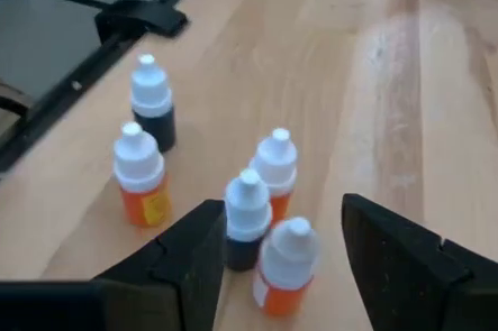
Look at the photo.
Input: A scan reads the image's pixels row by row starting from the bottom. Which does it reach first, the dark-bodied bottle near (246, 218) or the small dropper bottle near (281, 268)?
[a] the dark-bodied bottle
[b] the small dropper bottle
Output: b
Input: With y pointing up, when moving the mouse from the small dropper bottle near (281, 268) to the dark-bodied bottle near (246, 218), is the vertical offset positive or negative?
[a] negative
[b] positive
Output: b
